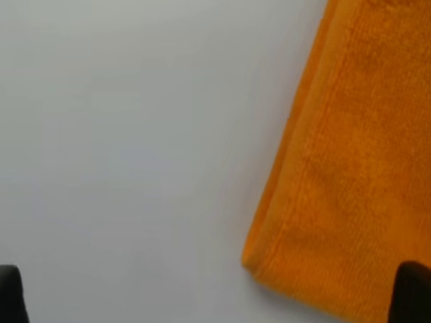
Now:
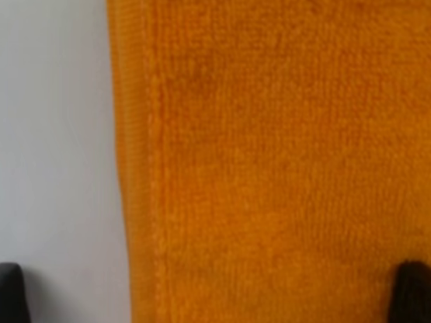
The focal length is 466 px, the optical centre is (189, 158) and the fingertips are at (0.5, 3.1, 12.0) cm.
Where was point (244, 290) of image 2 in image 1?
[346, 200]
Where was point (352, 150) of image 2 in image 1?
out of view
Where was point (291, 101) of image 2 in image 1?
[420, 91]
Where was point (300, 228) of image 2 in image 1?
[397, 177]
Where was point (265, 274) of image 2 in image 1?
[365, 195]
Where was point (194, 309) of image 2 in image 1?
[312, 199]
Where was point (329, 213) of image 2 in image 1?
[419, 173]
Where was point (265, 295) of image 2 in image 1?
[358, 209]
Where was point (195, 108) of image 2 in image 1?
[359, 76]
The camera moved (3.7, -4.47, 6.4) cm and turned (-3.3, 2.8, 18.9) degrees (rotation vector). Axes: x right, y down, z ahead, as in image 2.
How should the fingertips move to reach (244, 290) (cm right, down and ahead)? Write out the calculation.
Same point in image 1: (346, 200)
Lens distortion: small
Without the rotation = (346, 200) rotated by (3.3, -2.8, -18.9) degrees = (322, 125)
Disparity in y = 125 − 290 = -165 px
Pixels from centre = 125 − 158 = -33 px
Depth = (focal length × move down − pixels from centre × move ahead) ÷ disparity = (466 × (-4.47) − (-33) × 6.4) ÷ (-165) = (-2083.02 − (-211.2)) ÷ (-165) = -1871.82 ÷ (-165) = 11.3 cm
Right of the camera = (x − centre x) × depth ÷ focal length = (244 − 189) × 11.3 ÷ 466 = 1.3 cm
Down from the camera = (y − centre y) × depth ÷ focal length = (290 − 158) × 11.3 ÷ 466 = 3.2 cm
Offset = (right, down, depth) − fingertips = (1.3, 3.2, 11.3) − (0.5, 3.1, 12.0) = (0.8, 0.1, -0.7) cm
Between the fingers? yes
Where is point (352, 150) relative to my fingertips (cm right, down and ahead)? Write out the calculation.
Same point in image 1: out of view, so can't triangulate
Estimated depth ≈ 10.7 cm
Right of the camera = (x − centre x) × depth ÷ focal length = (352 − 189) × 10.7 ÷ 466 = 3.7 cm
Down from the camera = (y − centre y) × depth ÷ focal length = (150 − 158) × 10.7 ÷ 466 = -0.2 cm
Offset = (right, down, depth) − fingertips = (3.7, -0.2, 10.7) − (0.5, 3.1, 12.0) = (3.2, -3.3, -1.3) cm
Between the fingers? no
